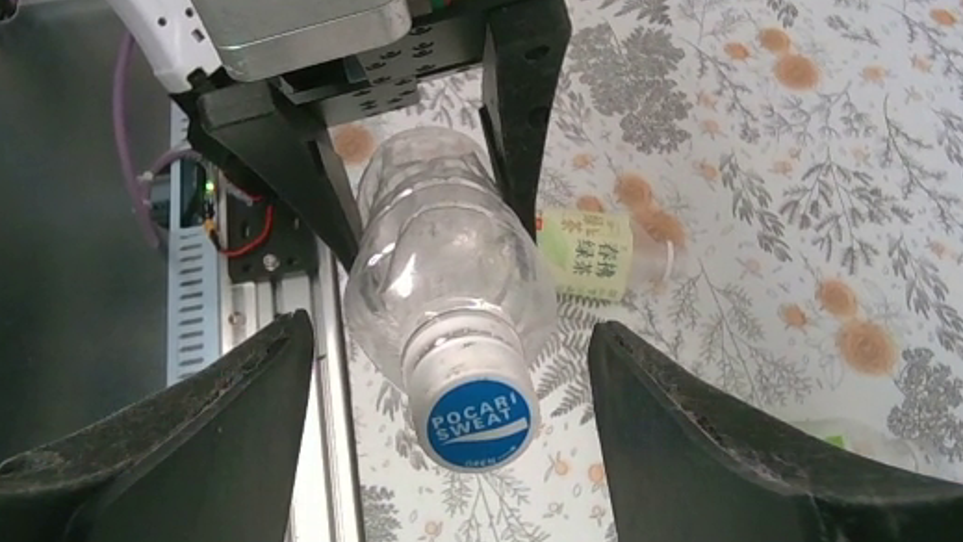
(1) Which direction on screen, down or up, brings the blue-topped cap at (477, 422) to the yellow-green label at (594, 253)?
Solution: Up
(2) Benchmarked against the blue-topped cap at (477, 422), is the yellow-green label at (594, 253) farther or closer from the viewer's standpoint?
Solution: Farther
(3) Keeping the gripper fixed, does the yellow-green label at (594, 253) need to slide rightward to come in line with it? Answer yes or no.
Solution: No
